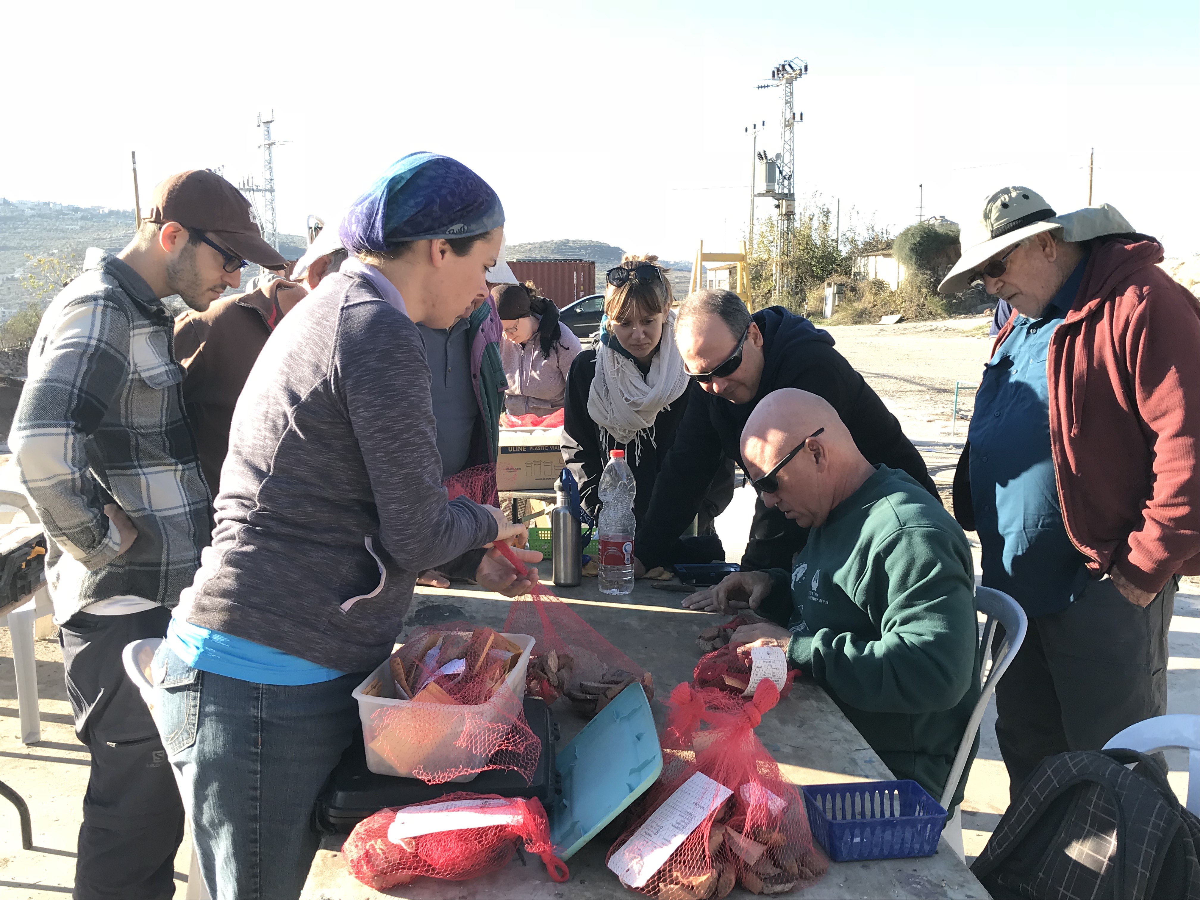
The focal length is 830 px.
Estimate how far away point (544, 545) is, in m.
3.129
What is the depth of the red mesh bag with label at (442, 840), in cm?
129.7
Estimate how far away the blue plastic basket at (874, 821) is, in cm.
138.6
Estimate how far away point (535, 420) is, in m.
4.637
